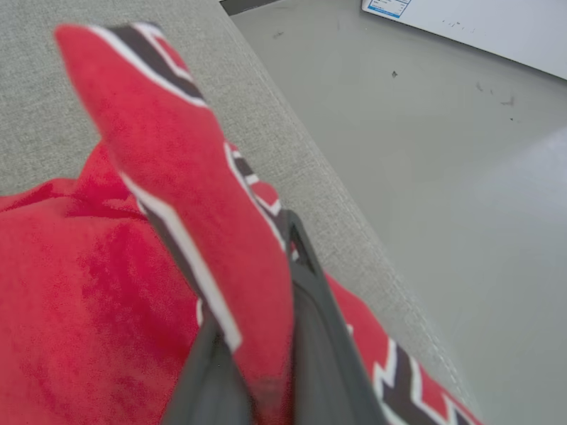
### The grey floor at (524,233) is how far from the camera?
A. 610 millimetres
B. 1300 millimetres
A.

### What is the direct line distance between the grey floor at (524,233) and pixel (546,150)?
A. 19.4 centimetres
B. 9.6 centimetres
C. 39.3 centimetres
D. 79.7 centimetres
A.

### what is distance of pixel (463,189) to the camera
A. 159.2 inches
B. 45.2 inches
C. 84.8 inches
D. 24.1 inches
D.

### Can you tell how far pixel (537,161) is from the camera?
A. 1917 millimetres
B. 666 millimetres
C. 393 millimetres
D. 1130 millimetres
B.

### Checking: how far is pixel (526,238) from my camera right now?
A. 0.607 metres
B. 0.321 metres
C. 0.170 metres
A.

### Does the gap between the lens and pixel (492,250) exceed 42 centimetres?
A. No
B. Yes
B.

